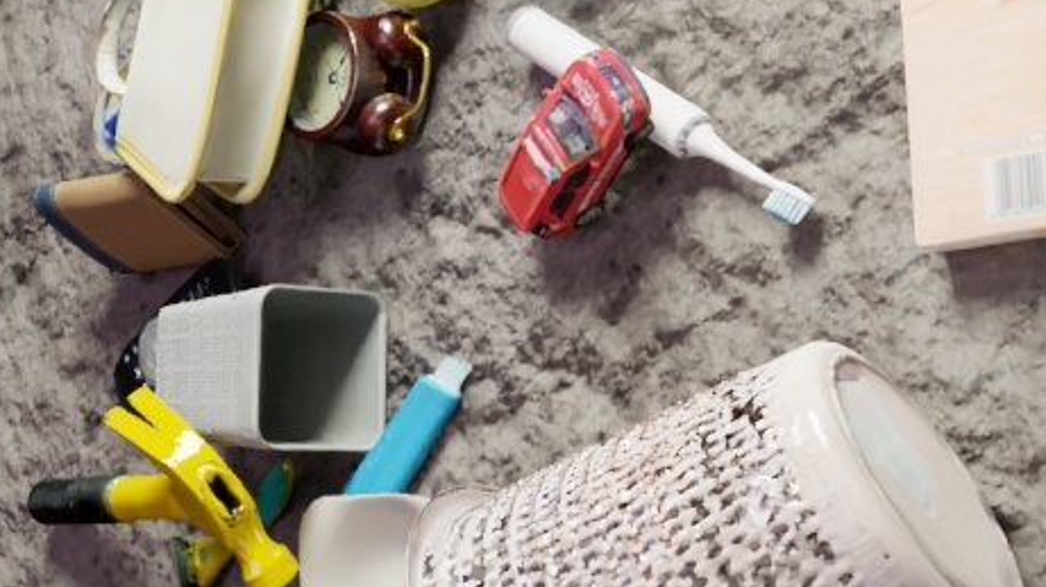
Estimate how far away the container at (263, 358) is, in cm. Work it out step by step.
Edges: (140, 363), (386, 363)
True size across the view ≈ 14.0 cm
Size in the image = 386 - 140 = 246 px
Focal length ≈ 2080 px
Depth = focal length * true size / size in the image = 2080 * 14.0 / 246 = 118.4 cm
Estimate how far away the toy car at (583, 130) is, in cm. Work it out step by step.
Edges: (621, 59), (516, 228)
True size across the view ≈ 10.1 cm
Size in the image = sqrt((621 - 516)^2 + (228 - 59)^2) = 199 px
Depth = focal length * true size / size in the image = 2080 * 10.1 / 199 = 105.6 cm
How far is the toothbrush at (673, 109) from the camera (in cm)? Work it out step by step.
Edges: (511, 16), (812, 213)
True size across the view ≈ 18.1 cm
Size in the image = sqrt((812 - 511)^2 + (213 - 16)^2) = 360 px
Depth = focal length * true size / size in the image = 2080 * 18.1 / 360 = 104.6 cm
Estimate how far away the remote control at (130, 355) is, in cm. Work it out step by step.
Edges: (113, 382), (238, 261)
True size across the view ≈ 10.8 cm
Size in the image = sqrt((238 - 113)^2 + (382 - 261)^2) = 174 px
Depth = focal length * true size / size in the image = 2080 * 10.8 / 174 = 129.1 cm
